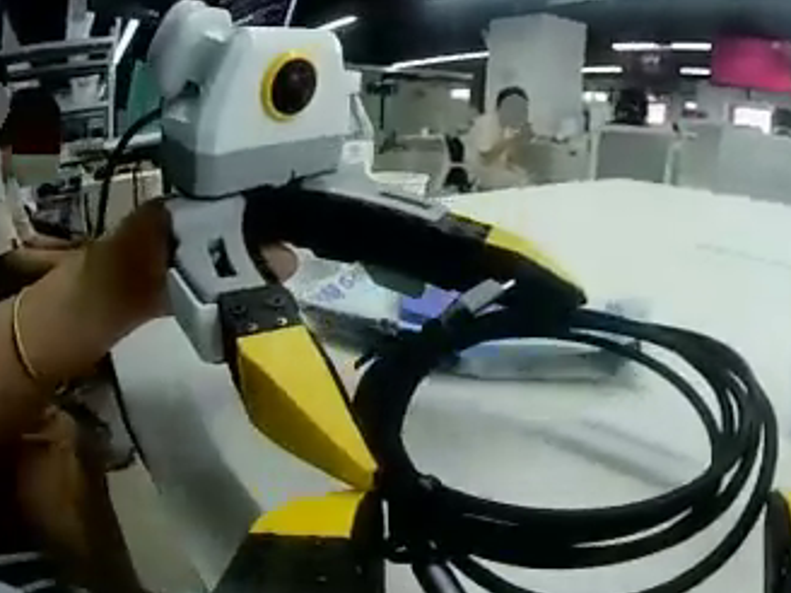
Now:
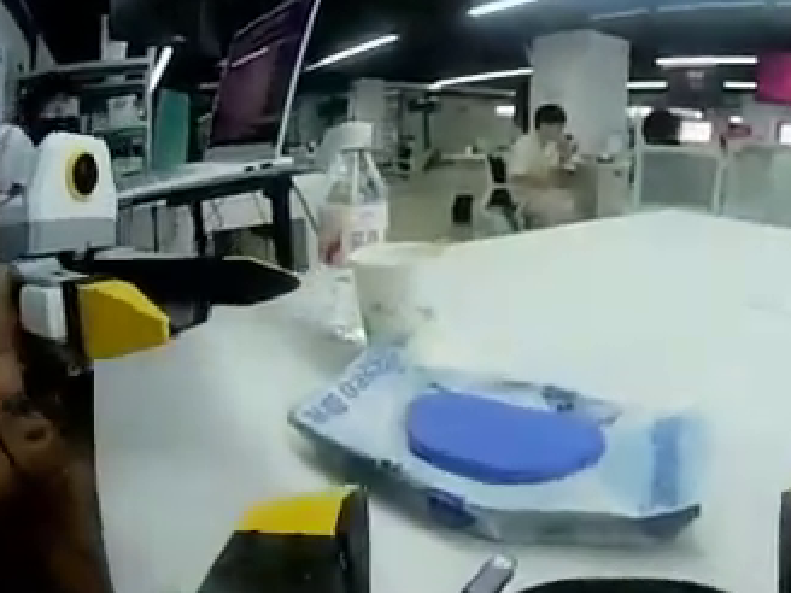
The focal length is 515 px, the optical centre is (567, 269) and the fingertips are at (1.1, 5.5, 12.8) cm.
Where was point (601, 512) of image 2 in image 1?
[562, 353]
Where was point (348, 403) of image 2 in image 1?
[344, 292]
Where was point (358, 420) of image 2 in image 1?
[354, 301]
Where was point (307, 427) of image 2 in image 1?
[311, 305]
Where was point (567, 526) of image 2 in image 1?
[536, 364]
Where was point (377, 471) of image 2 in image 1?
[376, 327]
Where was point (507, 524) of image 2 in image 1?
[487, 362]
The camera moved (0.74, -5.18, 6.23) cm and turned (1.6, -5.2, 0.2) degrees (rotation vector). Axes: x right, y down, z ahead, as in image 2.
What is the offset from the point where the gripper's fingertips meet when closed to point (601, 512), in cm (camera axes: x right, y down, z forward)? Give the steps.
Same point in image 1: (562, 353)
Lens distortion: too large to triangulate
Estimated depth ~ 19.3 cm
Right of the camera ~ 1.4 cm
Down from the camera ~ 9.9 cm
Offset = (right, down, depth) - fingertips = (1.4, 9.9, 19.3) - (1.1, 5.5, 12.8) = (0.3, 4.4, 6.5) cm
Would closing now pinch that exact spot? no
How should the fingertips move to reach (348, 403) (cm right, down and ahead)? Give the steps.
Same point in image 1: (344, 292)
Lens distortion: too large to triangulate
Estimated depth ~ 26.5 cm
Right of the camera ~ -12.4 cm
Down from the camera ~ 7.6 cm
Offset = (right, down, depth) - fingertips = (-12.4, 7.6, 26.5) - (1.1, 5.5, 12.8) = (-13.5, 2.1, 13.7) cm
Would closing now pinch that exact spot? no
